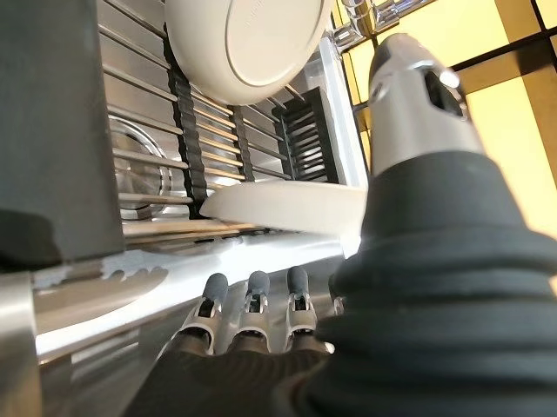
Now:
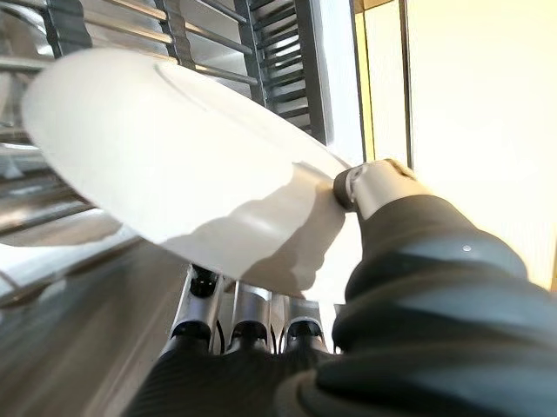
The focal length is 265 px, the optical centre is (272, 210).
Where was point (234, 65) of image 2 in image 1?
[275, 167]
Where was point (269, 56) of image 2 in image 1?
[299, 160]
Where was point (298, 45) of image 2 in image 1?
[319, 153]
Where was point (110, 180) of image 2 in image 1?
[233, 207]
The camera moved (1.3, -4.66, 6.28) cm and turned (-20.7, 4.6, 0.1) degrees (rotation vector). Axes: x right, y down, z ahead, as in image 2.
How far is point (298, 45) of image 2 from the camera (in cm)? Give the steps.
Same point in image 1: (319, 153)
Lens distortion: small
Corrected for the turn = (319, 153) rotated by (20.7, -4.6, -0.1) degrees = (303, 40)
Parallax in x = 303 - 298 = 5 px, too small to triangulate
Estimated depth ≈ 27.0 cm
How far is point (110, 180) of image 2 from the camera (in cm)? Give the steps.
Same point in image 1: (233, 207)
Lens distortion: small
Corrected for the turn = (233, 207) rotated by (20.7, -4.6, -0.1) degrees = (207, 106)
Parallax in x = 207 - 110 = 97 px
Pixels from centre = 207 - 272 = -65 px
Depth = (focal length × move right - pixels from centre × move ahead) / parallax = (265 × 1.3 - (-65) × 6.28) / 97 = (344.5 - (-408.2)) / 97 = 752.7 / 97 = 7.8 cm
